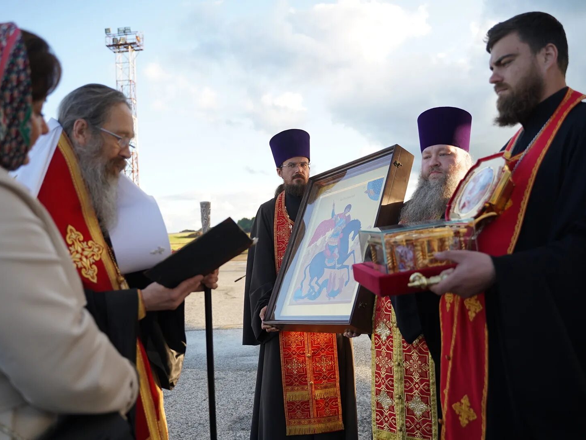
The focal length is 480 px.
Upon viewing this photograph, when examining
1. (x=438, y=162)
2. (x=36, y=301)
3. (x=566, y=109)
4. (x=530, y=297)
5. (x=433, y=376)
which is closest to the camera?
(x=36, y=301)

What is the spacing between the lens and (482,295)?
2.01 meters

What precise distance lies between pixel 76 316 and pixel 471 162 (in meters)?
3.10

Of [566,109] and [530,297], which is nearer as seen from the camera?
[530,297]

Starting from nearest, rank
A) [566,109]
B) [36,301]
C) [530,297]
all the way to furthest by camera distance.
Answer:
1. [36,301]
2. [530,297]
3. [566,109]

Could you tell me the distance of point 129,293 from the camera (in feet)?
6.48

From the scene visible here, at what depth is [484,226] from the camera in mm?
2066

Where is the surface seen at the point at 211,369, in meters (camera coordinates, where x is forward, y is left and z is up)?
(2.36, 0.40, -0.73)

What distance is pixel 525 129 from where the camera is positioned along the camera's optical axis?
2.32 metres

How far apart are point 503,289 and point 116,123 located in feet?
6.12

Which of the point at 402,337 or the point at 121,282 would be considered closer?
the point at 121,282

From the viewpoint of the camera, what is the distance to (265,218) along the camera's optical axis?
13.1 feet

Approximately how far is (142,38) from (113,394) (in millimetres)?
29327

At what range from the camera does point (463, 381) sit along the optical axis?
2.10 metres

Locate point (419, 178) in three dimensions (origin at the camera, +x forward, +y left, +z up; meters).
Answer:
(3.43, -0.89, 0.29)

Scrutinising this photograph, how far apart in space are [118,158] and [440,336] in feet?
6.09

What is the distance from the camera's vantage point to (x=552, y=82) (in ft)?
7.12

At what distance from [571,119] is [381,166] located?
1.05 meters

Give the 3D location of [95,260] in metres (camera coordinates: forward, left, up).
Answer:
(2.17, 0.89, -0.18)

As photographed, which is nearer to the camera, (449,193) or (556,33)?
(556,33)

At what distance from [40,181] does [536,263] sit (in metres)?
2.03

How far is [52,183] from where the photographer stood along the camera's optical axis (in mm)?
2154

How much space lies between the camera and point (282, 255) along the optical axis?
378cm
